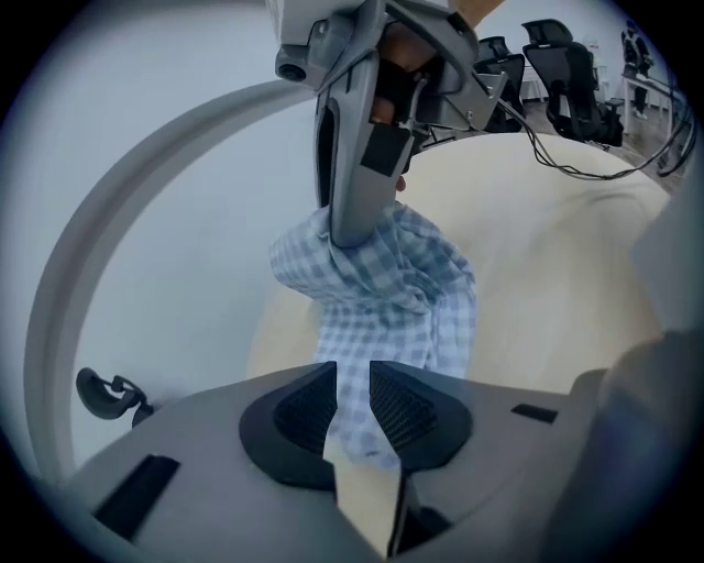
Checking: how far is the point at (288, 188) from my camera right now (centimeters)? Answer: Approx. 85.1 cm.
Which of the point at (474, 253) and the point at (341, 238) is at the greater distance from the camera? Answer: The point at (474, 253).
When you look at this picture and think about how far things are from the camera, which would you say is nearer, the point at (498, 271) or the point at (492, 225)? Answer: The point at (498, 271).
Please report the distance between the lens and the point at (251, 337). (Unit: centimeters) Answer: Approx. 65.9 cm.
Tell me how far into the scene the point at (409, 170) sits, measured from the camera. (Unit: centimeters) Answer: Approx. 39.0 cm.
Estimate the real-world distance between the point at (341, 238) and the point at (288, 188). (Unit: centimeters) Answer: Approx. 98.2 cm.
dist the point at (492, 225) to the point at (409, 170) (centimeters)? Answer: Approx. 30.8 cm.
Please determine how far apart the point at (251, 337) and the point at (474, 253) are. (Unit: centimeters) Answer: Approx. 82.7 cm.
